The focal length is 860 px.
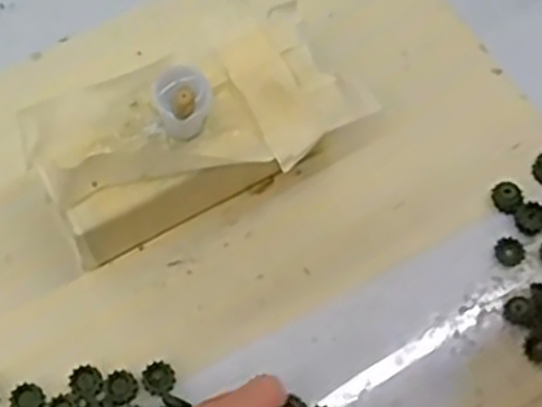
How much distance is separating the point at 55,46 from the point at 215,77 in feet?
0.216

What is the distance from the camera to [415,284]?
0.816ft

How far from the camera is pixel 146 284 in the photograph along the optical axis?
0.242 m

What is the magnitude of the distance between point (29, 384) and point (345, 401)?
0.275 ft

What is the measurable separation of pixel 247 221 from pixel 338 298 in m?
0.034

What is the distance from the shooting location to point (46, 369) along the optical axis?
22.9 cm

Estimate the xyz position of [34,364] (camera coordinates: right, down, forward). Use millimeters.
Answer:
(-64, 43, 229)

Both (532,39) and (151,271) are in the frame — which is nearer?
(151,271)

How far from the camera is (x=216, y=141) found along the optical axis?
0.727 ft

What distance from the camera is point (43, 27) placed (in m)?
0.266

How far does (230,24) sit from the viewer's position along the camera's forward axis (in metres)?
0.233

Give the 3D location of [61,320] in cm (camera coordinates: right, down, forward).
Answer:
(-5.8, 3.2, 23.6)

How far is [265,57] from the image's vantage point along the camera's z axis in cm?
23.0

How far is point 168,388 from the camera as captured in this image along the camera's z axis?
22.8 cm

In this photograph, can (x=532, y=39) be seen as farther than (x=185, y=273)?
Yes

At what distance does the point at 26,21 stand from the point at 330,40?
0.318 ft

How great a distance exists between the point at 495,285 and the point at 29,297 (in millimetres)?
131

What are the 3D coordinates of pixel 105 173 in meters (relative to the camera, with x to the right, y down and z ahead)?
(-0.041, -0.007, 0.213)

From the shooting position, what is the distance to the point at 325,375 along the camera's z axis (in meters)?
0.237

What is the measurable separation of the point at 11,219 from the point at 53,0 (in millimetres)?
75
